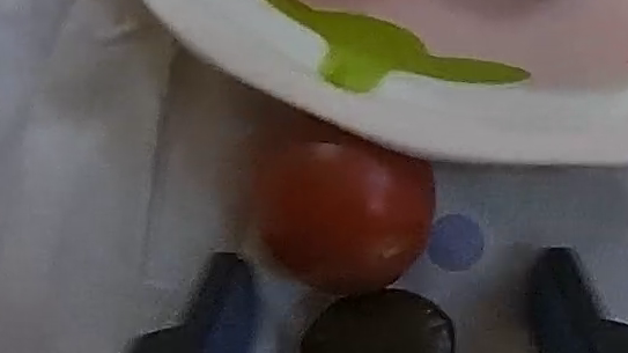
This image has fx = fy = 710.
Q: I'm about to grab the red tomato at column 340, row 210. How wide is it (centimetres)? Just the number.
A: 2.8
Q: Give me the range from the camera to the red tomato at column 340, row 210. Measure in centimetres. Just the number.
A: 10.5
